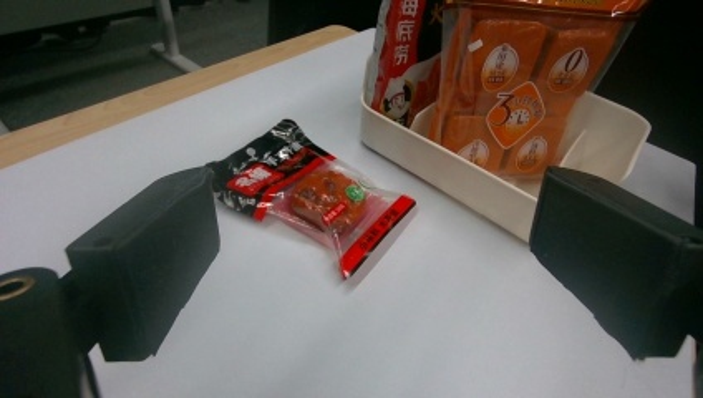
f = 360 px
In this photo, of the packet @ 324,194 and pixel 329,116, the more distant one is pixel 329,116.
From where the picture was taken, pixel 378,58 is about 31.5 centimeters away.
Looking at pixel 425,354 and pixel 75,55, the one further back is pixel 75,55.
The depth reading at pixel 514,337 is 25.2 centimeters.
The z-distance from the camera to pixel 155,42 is 183.3 centimeters.
